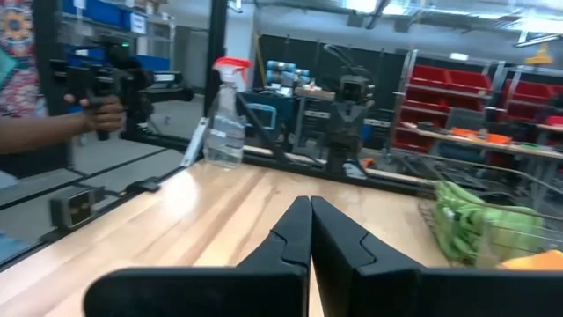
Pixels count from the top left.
Operator: Tell me the distance from the viewpoint to the spot at (463, 198). (Unit: m)
Robot: 0.53
Operator: What's the camera's distance to the spot at (542, 59)? (Unit: m)
Robot: 1.69
Operator: Now find how far the spot at (542, 59) is from the spot at (463, 198). (Unit: m)
Robot: 1.80
Operator: What is the direct line distance between the spot at (420, 24) and the spot at (135, 120)? (Unit: m)
Robot: 3.94
Operator: Now find how far the spot at (68, 186) is from the spot at (538, 72). (Unit: m)
Robot: 4.87
Operator: For the spot at (428, 141) and the spot at (68, 186), which is farther from the camera?
Robot: spot at (428, 141)
Operator: camera to the spot at (538, 72) distance pls
(Unit: m)
Robot: 3.22
